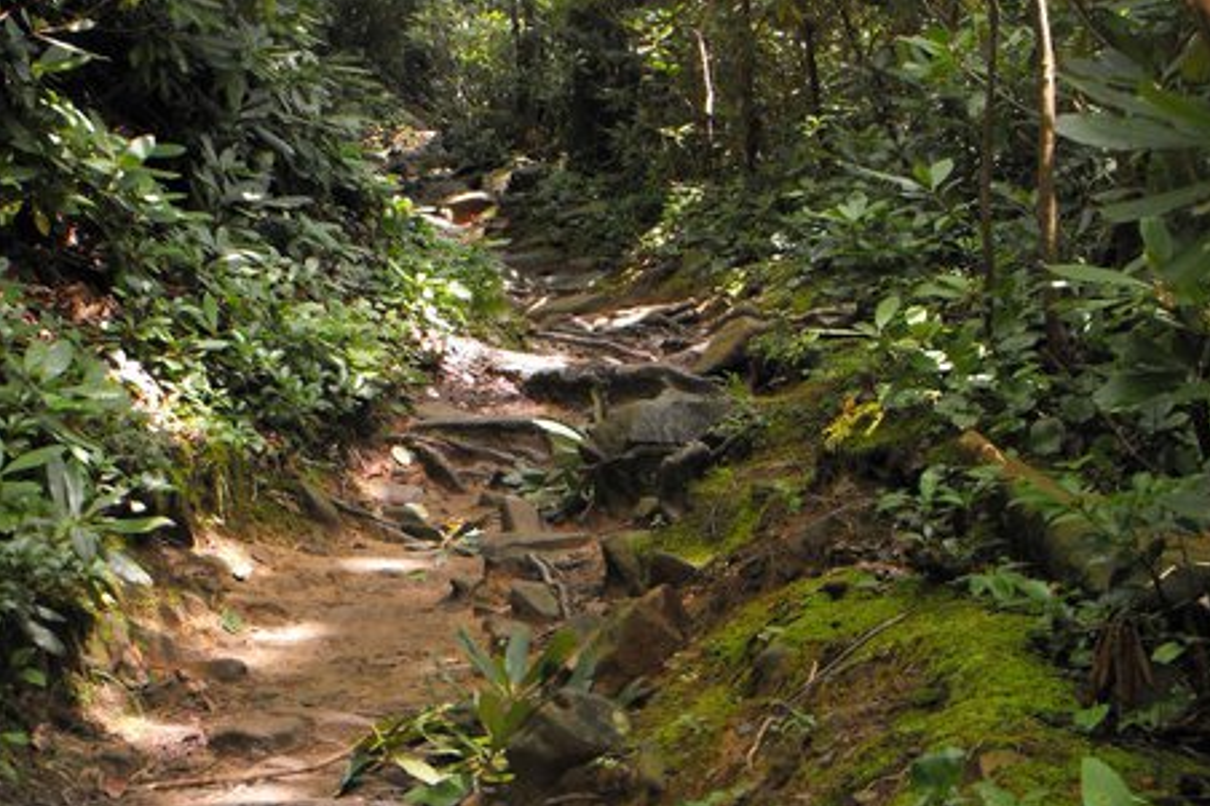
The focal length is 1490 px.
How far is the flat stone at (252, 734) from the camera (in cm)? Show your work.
Edges: (207, 741), (307, 732)
Physical size ≈ 36.9 cm
Size in pixels = √((307 - 207)² + (741 - 732)²) = 100 px
Depth = focal length × physical size / size in pixels = 1490 × 36.9 / 100 = 549.8 cm
